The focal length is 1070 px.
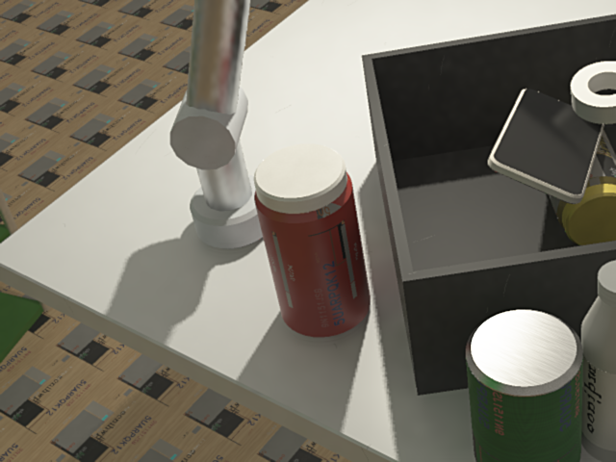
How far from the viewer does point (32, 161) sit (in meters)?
2.318

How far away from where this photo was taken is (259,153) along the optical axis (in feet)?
3.547

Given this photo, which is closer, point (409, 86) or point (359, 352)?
point (359, 352)

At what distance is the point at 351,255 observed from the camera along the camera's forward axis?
0.828 metres

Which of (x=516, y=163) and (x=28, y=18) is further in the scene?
(x=28, y=18)

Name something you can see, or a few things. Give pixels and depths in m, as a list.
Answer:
- can [526, 389]: 0.663 m
- phone [547, 146]: 0.854 m

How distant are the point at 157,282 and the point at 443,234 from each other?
0.843 ft

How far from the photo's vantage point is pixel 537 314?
2.319 ft

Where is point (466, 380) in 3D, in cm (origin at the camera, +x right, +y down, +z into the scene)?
(11.9, 11.2, 80.5)

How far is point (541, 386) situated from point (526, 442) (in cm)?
5.0

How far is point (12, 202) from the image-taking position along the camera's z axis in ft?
7.261

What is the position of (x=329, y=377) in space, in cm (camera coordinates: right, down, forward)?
(1.7, 11.5, 84.0)

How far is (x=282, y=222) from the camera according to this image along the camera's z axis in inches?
31.15

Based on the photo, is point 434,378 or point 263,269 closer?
point 434,378

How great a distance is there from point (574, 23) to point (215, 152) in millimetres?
338

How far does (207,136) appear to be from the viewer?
89.7 cm

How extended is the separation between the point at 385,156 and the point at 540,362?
237 mm

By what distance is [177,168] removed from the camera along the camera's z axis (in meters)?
1.082
